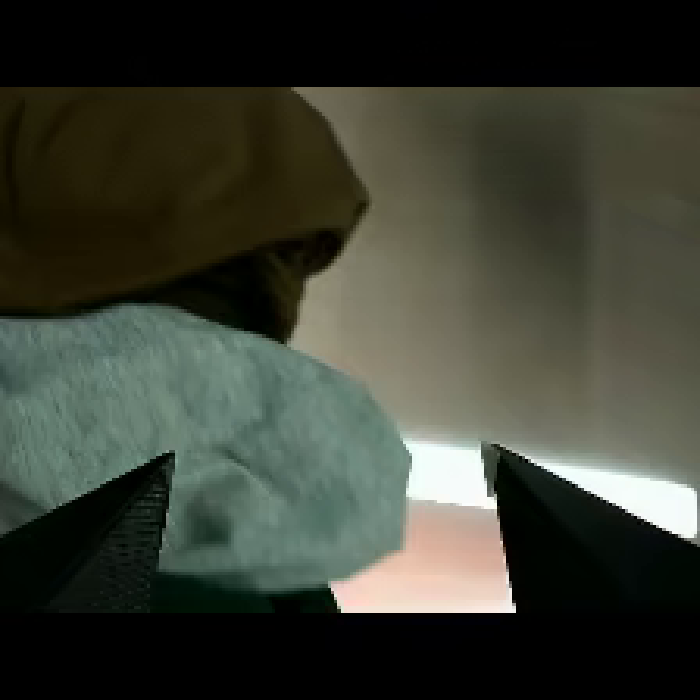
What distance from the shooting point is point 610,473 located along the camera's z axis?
1.450ft

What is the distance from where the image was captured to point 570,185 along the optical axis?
19.59 inches

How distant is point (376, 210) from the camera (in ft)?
1.538

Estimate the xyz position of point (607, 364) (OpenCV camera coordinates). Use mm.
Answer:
(174, 1, 464)

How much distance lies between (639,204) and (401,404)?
8.68 inches

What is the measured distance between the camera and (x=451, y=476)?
0.428 metres

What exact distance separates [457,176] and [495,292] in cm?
8.1

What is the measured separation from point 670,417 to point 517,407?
9.8cm

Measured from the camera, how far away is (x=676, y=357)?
47.2 centimetres

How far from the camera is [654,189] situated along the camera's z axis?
1.662 ft

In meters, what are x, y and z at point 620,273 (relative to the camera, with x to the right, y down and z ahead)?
(0.190, -0.057, 0.485)

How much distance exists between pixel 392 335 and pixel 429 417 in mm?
53

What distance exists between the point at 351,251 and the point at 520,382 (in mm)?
129

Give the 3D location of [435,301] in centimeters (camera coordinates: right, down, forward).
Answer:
(6.7, -3.7, 45.8)

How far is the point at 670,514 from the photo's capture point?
1.440 ft

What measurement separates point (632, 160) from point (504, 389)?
19.4 cm

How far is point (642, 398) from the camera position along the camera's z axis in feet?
1.510

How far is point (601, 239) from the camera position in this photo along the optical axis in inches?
19.29
